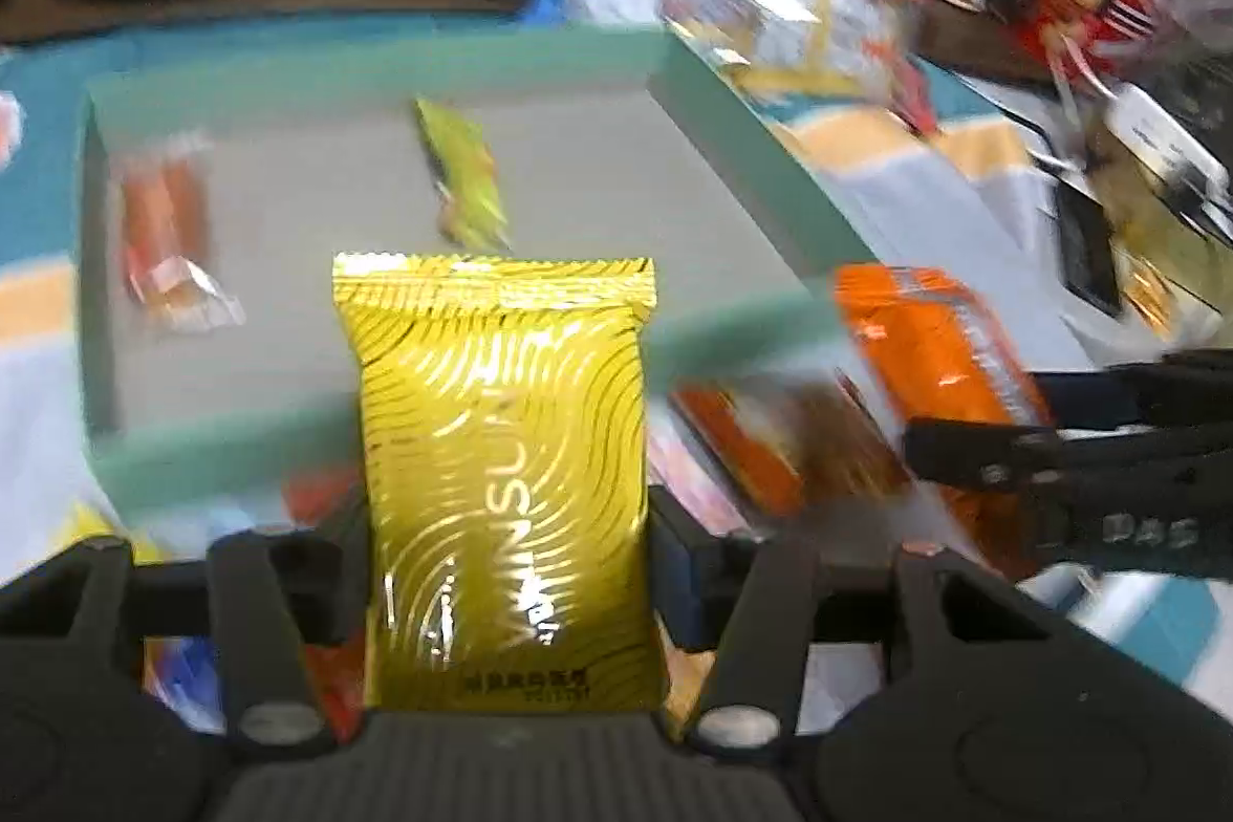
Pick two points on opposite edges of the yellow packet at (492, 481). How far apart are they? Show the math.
Actual size ~ 5.1 cm
Endpoints: (367, 485), (644, 478)
Size in pixels = sqrt((644 - 367)**2 + (485 - 478)**2) = 277 px
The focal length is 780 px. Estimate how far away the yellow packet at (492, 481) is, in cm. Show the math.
Distance = focal length * actual size / size in pixels = 780 * 5.1 / 277 = 14.4 cm
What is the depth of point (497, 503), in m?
0.138
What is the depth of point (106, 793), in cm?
4.6
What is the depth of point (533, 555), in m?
0.135
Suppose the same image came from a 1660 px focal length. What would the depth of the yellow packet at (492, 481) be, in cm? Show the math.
Distance = focal length * actual size / size in pixels = 1660 * 5.1 / 277 = 30.6 cm
